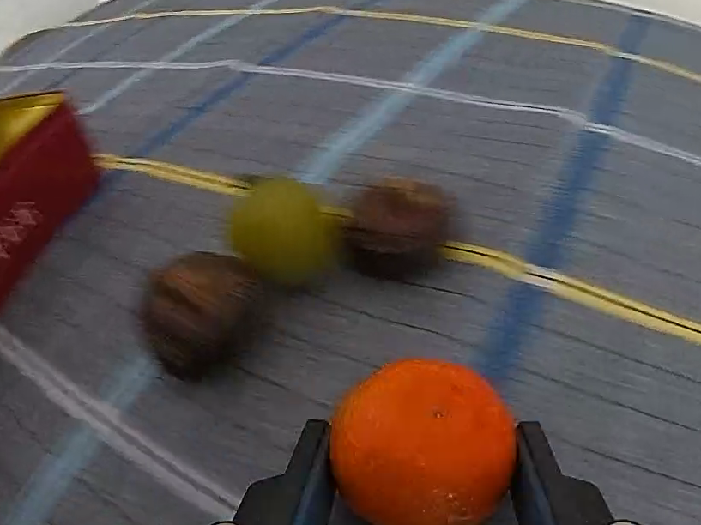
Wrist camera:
Input: Say the depth of the green fruit at column 279, row 226. Report lengths in centimetres.
Output: 15.1 centimeters.
Input: What's the green fruit at column 279, row 226's width? Report lengths in centimetres.
Output: 3.4 centimeters.
Input: The orange fruit at column 422, row 439 — depth? Report lengths in centimetres.
Output: 9.8 centimeters.
